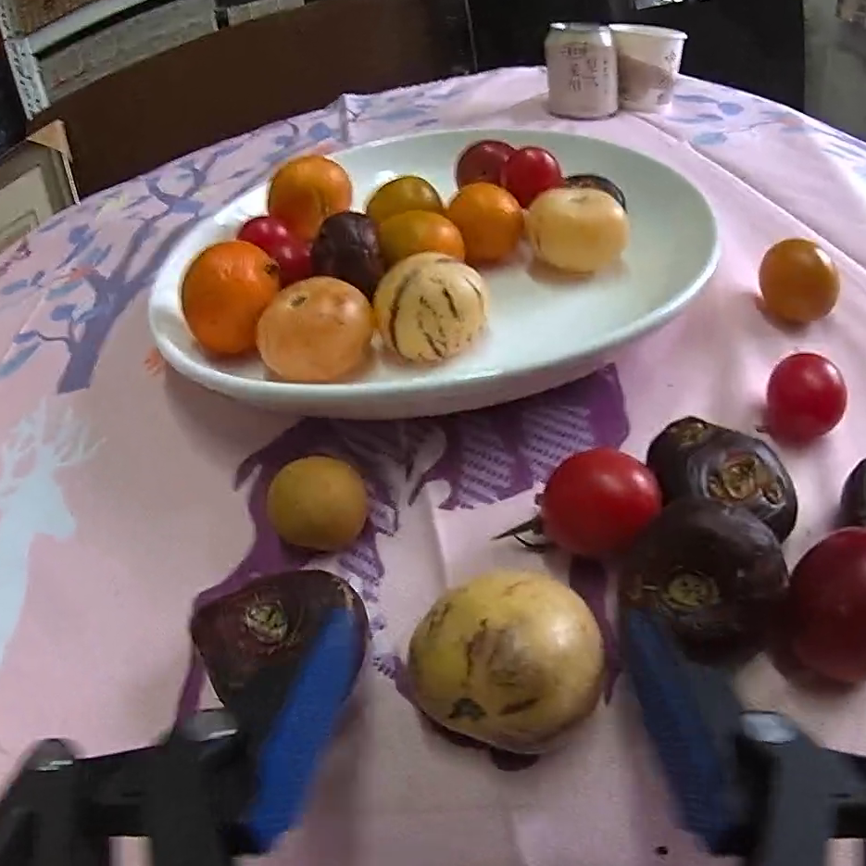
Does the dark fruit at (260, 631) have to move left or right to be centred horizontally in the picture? right
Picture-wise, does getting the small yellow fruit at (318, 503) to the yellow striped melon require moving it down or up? down
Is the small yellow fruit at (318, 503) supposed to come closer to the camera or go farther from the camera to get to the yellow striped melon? closer
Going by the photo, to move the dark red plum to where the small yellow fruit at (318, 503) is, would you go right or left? left
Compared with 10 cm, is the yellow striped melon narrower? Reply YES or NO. YES
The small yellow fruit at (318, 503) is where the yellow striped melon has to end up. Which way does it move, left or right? left
